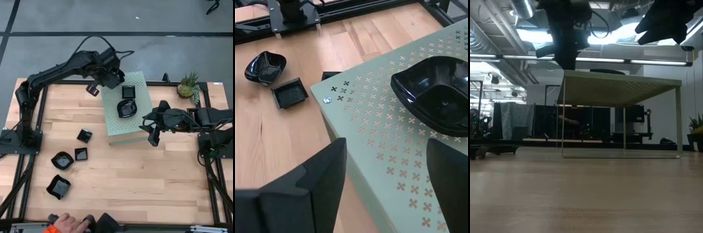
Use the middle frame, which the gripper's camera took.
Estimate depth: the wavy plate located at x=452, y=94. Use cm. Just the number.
18.7

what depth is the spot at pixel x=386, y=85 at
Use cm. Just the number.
23.6

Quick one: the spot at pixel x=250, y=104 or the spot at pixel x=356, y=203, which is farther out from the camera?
spot at pixel x=250, y=104

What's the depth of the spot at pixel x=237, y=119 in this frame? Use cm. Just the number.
42.3

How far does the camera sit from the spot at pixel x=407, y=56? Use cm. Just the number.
26.2

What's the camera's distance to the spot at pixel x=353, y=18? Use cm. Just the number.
58.4

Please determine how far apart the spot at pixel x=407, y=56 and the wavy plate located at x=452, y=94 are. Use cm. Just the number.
9.6

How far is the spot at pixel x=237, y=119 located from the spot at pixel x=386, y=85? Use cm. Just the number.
32.3

